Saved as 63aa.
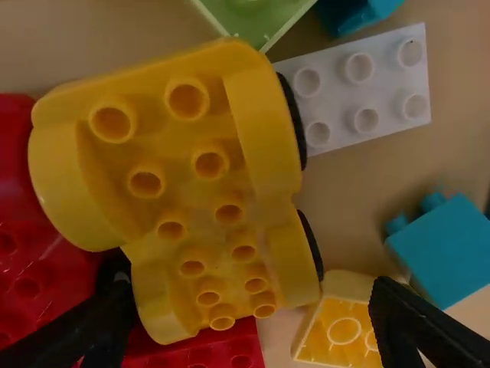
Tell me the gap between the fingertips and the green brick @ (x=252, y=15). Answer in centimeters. 8.1 cm
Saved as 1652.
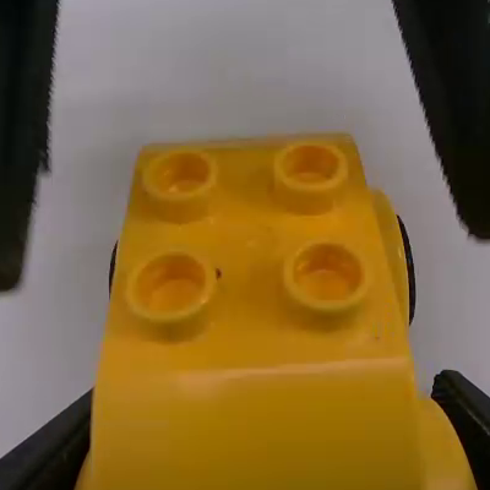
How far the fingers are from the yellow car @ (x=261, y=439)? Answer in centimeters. 4.3 cm
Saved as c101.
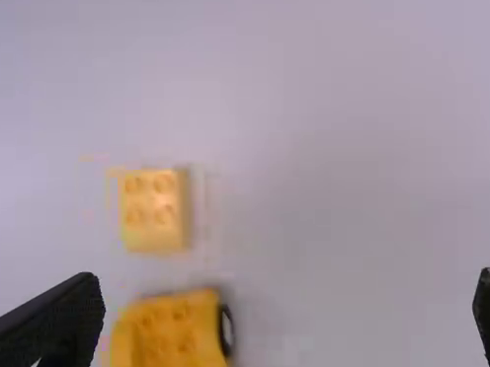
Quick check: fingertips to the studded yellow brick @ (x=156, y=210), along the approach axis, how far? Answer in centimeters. 8.2 cm
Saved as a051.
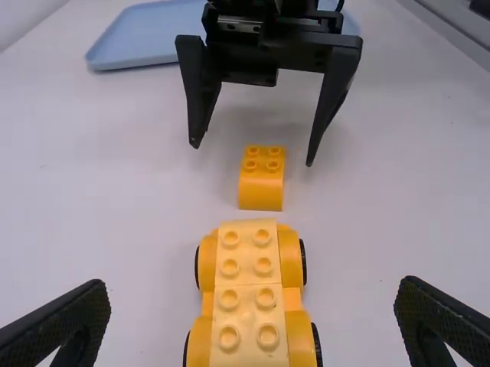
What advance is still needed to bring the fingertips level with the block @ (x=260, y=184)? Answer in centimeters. 12.0 cm
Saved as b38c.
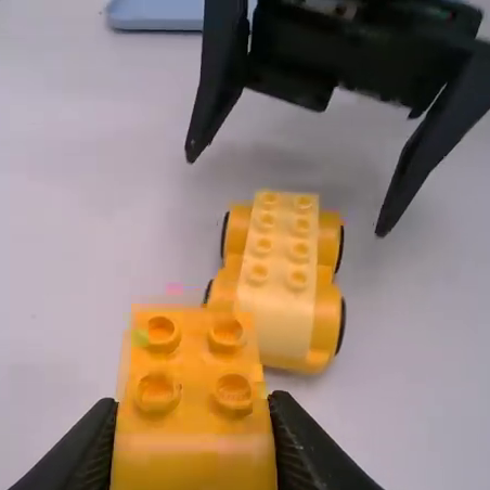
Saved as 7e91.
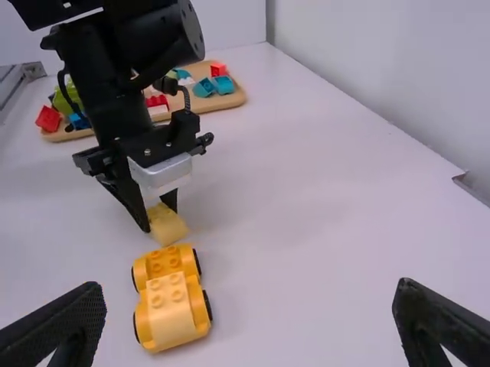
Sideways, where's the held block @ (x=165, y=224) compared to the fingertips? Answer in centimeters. 8.9 cm to the left
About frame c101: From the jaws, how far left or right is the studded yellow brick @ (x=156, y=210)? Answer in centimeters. 6.2 cm to the left
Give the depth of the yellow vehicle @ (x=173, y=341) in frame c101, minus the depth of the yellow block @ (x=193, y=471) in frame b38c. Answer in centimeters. 10.0 cm
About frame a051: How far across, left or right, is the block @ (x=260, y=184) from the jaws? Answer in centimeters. 0.6 cm to the right
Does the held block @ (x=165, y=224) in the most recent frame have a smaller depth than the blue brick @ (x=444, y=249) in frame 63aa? no
